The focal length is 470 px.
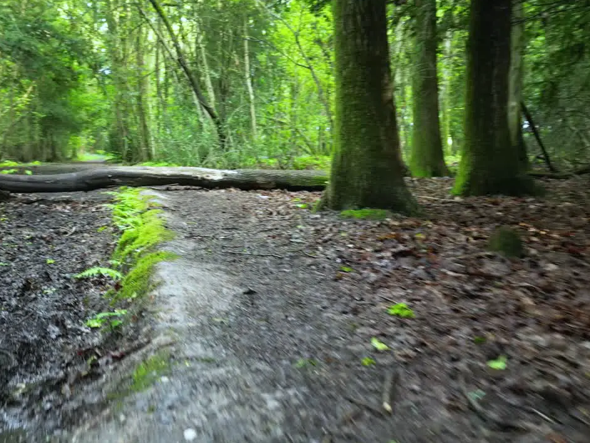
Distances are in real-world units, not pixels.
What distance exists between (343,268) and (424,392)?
252 cm

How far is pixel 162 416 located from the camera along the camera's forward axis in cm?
230

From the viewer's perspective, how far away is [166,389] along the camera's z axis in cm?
253

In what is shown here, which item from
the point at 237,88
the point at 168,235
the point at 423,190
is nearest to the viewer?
the point at 168,235

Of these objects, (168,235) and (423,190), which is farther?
(423,190)

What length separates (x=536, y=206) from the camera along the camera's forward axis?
8054mm

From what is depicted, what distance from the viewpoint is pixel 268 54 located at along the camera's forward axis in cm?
1674

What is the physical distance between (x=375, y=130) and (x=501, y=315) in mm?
4026

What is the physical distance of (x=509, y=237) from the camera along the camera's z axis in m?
5.03

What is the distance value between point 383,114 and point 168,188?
6.36 metres

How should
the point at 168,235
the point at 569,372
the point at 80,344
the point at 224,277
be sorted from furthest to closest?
the point at 168,235 > the point at 224,277 > the point at 80,344 > the point at 569,372

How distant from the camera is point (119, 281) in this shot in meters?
5.11

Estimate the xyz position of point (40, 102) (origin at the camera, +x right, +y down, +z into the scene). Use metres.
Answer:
(-10.89, -5.09, 19.67)

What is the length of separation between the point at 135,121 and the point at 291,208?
14.1 metres

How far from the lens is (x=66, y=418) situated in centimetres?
264

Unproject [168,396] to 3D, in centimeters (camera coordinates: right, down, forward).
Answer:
(-67, 92, 246)

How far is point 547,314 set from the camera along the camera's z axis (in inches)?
139

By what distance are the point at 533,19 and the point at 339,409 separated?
7.54 metres

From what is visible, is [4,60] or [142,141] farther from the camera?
[142,141]

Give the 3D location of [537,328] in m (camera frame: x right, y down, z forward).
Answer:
(1.64, 0.72, 3.32)

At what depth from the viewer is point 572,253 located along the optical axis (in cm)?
502

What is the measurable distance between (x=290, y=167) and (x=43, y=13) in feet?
30.1

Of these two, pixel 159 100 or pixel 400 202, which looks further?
pixel 159 100
